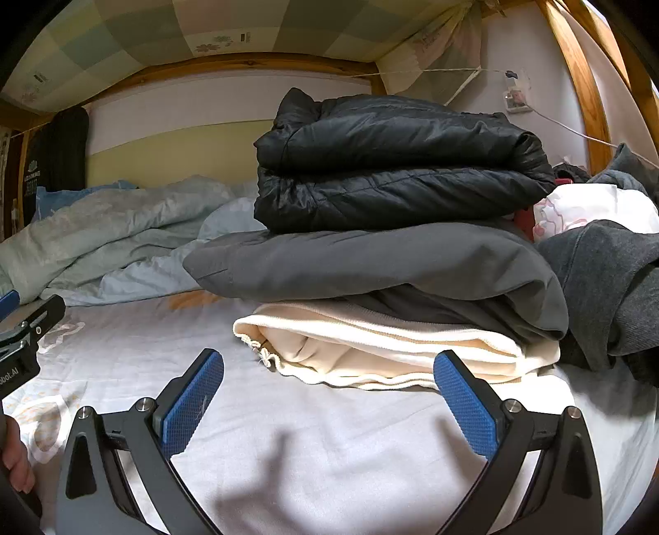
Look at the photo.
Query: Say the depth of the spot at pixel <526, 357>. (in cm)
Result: 14.8 centimetres, roughly.
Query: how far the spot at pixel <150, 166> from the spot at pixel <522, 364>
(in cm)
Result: Close to 126.6 centimetres.
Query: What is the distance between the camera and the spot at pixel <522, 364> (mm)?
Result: 146 millimetres.
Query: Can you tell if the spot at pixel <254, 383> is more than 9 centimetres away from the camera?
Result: Yes
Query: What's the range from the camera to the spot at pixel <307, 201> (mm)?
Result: It's 188 millimetres away.
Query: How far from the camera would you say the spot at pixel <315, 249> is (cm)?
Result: Depth: 17.7 centimetres.
